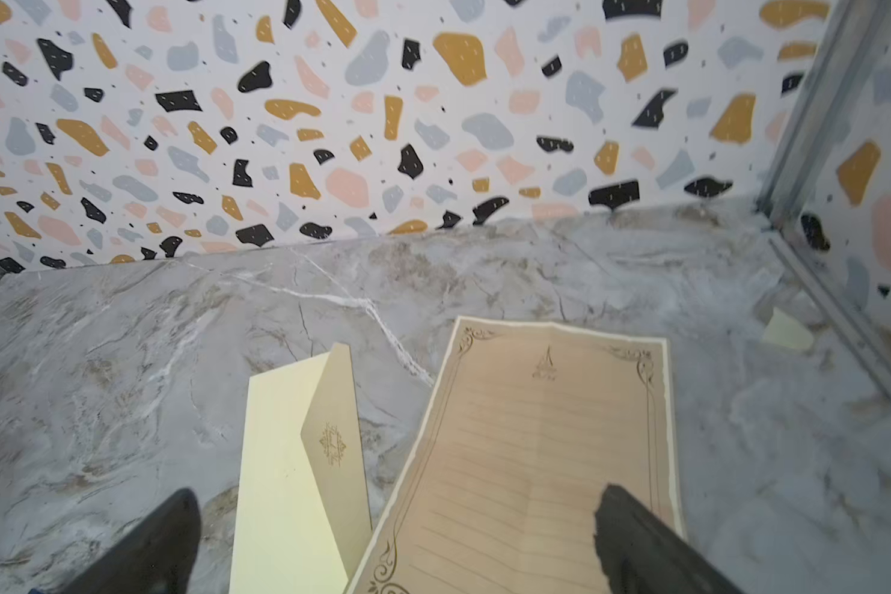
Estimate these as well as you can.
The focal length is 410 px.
(1) If this photo were rotated 90 degrees counterclockwise, would the letter seen at 537,451 end up above or below the small yellow paper scrap seen at 788,329?
Solution: below
(2) If a pointer moved straight across the picture from right to left, would it pass the small yellow paper scrap seen at 788,329 before the letter seen at 537,451?
Solution: yes
(3) Is the right half of the image free of the envelope seen at 281,483?
Solution: yes
